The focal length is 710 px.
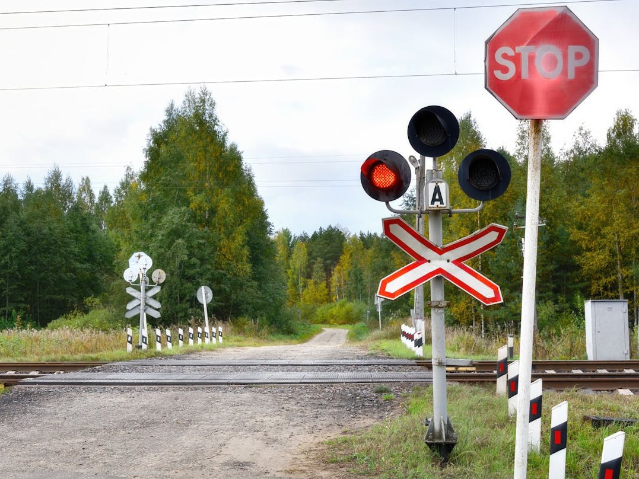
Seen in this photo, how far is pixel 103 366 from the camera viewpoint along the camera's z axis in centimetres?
1547

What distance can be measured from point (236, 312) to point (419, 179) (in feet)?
126

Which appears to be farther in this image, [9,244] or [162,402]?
[9,244]

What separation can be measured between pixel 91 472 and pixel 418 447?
318 centimetres

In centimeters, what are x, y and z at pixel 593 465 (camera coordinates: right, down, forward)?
(239, 199, 643)

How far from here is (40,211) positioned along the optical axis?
58.0 meters

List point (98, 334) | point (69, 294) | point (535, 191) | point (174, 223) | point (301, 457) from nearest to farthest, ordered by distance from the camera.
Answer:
1. point (535, 191)
2. point (301, 457)
3. point (98, 334)
4. point (174, 223)
5. point (69, 294)

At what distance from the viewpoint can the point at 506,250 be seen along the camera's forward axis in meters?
41.4

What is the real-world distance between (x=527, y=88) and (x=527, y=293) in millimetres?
1280

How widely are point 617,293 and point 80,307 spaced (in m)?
43.3

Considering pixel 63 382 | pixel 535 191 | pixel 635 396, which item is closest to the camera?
pixel 535 191

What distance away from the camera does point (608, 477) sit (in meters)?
4.91

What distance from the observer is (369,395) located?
36.2 feet

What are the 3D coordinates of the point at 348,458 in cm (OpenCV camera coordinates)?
(29, 220, 715)

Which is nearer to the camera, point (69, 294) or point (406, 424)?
point (406, 424)

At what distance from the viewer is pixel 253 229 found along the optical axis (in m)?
47.6

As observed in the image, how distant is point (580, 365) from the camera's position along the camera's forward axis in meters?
14.5

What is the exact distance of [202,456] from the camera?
24.2 feet

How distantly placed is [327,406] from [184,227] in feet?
100

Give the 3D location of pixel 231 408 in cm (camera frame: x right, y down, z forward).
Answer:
(-126, 242, 1005)

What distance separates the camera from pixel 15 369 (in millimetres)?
14859

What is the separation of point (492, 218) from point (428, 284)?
16.5 meters

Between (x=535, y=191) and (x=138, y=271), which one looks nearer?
(x=535, y=191)
